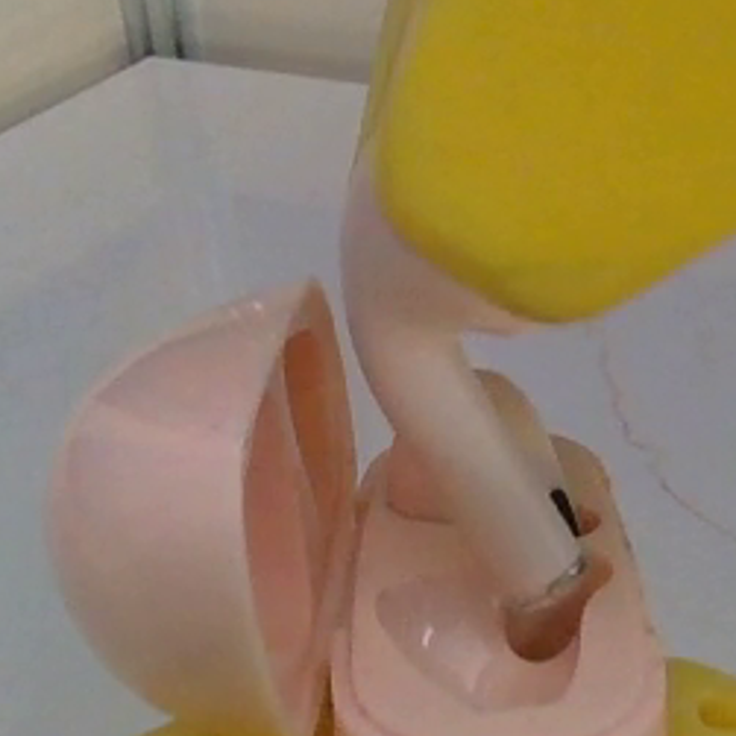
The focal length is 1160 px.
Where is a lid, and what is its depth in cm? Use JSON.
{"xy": [203, 488], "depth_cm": 6.4}
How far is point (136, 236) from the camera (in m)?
0.536
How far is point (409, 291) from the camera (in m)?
0.067
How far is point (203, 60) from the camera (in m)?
0.806
